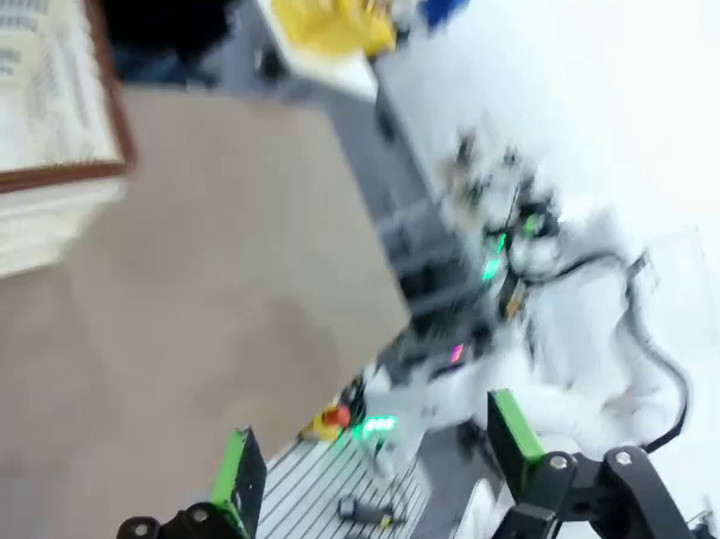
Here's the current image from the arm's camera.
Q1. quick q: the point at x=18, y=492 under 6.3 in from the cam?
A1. no

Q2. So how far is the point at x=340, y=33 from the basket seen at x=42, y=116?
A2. 34.5 in

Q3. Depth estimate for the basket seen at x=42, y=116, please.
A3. 9.0 in

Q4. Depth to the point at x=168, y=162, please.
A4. 23.3 in

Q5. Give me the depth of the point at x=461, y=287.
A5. 86.5 in

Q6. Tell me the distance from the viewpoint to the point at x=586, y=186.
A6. 124.6 in

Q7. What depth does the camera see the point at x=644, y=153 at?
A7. 112.2 in

